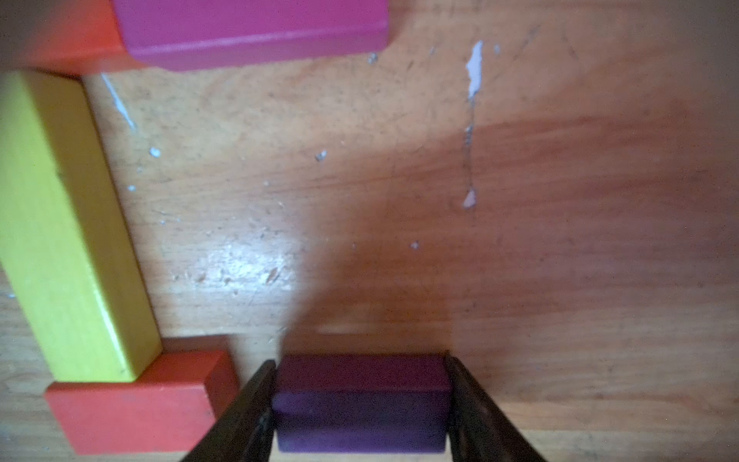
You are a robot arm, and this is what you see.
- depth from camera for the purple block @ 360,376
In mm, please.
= 87
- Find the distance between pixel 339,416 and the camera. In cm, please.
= 8.5
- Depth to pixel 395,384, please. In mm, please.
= 84
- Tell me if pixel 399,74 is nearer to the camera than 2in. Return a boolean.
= false
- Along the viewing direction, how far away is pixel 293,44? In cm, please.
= 6.1
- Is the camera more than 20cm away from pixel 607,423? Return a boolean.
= false
